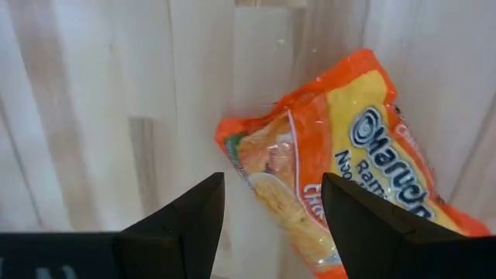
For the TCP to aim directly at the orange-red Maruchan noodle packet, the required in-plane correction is 1.4 inches to the right and 0.5 inches up.
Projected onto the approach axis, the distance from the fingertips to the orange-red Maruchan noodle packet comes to 1.5 inches.
